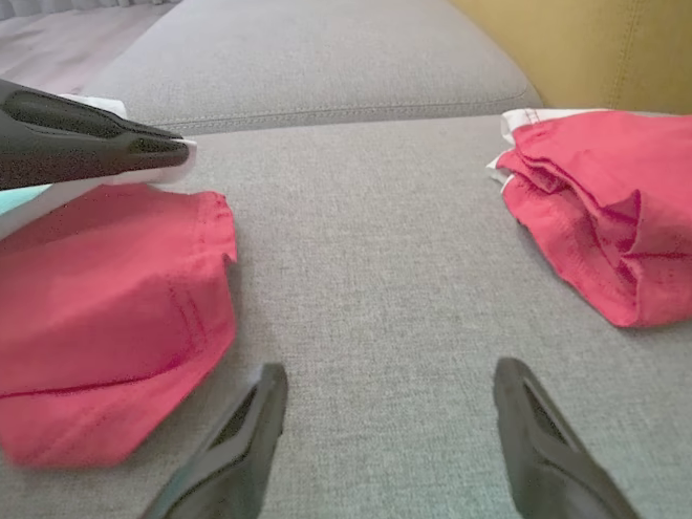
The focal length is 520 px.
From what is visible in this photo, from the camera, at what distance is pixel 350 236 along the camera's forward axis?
0.25 m

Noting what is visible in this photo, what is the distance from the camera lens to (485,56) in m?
0.64

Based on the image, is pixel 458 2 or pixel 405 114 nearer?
pixel 405 114

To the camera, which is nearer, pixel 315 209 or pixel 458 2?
pixel 315 209

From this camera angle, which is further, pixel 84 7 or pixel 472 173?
pixel 84 7

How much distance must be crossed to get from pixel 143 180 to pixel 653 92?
49.7 cm

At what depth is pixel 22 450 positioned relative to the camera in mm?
145

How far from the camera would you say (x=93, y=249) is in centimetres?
19.5

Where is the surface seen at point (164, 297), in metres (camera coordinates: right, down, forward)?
(-0.056, 0.012, 0.164)

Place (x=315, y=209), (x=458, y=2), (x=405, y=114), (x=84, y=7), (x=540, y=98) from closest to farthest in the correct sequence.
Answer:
(x=315, y=209)
(x=405, y=114)
(x=540, y=98)
(x=458, y=2)
(x=84, y=7)

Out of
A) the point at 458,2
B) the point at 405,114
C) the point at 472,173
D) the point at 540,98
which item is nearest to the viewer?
the point at 472,173

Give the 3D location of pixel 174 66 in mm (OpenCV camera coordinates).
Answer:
(-193, -216, 634)

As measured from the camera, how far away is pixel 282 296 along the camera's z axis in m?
0.21

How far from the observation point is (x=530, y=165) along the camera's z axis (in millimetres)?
260

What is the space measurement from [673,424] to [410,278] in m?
0.11

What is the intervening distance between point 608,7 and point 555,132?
330mm

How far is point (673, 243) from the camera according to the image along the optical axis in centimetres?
18.1

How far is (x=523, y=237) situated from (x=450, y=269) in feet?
0.15

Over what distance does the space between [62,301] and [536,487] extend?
0.501 feet

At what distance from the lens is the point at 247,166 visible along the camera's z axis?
12.76 inches

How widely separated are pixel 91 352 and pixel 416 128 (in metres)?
0.29

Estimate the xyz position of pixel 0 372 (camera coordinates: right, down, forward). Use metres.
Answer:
(-0.104, 0.034, 0.157)

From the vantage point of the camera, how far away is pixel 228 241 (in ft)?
0.69
